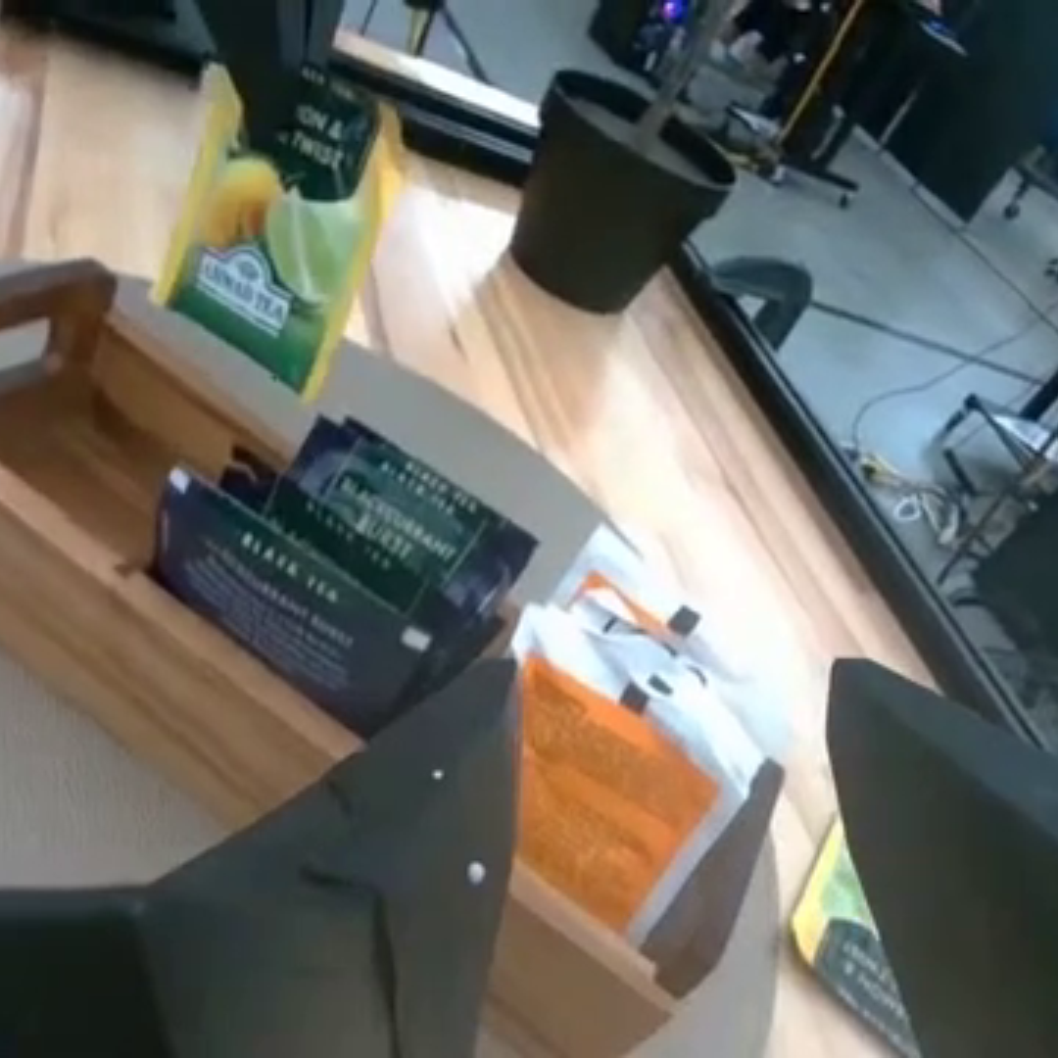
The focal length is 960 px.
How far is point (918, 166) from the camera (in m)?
4.718
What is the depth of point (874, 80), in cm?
430.2
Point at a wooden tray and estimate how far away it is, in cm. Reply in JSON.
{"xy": [1, 471], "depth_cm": 22.3}
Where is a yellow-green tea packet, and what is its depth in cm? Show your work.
Location: (289, 204)
Opposite edges: (221, 337), (324, 75)
Span in pixels = √((324 - 221)² + (337 - 75)²) = 282 px
True span ≈ 7.2 cm
Depth = focal length · true span / span in pixels = 960 · 7.2 / 282 = 24.5 cm
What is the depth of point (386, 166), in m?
0.235
